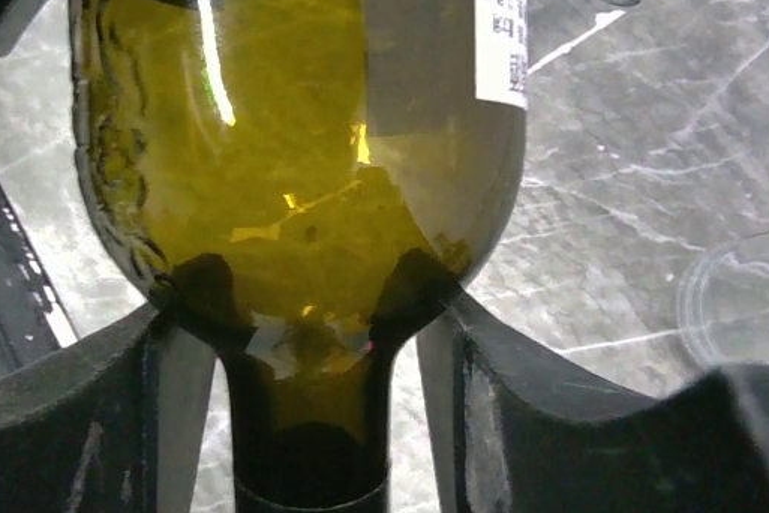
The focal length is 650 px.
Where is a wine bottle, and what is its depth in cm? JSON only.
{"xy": [299, 135], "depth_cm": 8.8}
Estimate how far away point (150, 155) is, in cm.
9.1
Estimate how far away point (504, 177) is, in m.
0.102
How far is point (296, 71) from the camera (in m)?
0.087
